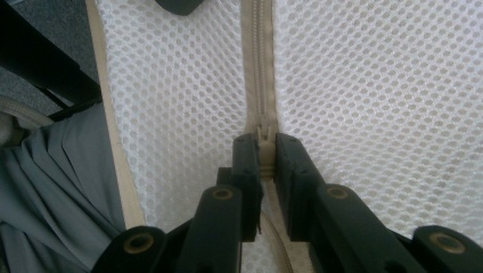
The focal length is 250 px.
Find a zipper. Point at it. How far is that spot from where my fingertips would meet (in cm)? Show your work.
Where the fingertips would meet: at (260, 155), depth ~ 11.2 cm
Zipper: at (256, 24), depth ~ 10.2 cm
Forward = object depth - fingertip depth = 10.2 - 11.2 = -1.0 cm
Right of the fingertips ~ -0.2 cm
Down from the fingertips ~ -5.5 cm
Straight-line distance = sqrt(forward**2 + right**2 + down**2) = sqrt((-1.0)**2 + (-0.2)**2 + (-5.5)**2) = 5.6 cm
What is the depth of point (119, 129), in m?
0.10
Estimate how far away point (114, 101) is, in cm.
10.1
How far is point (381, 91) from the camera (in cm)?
10.1
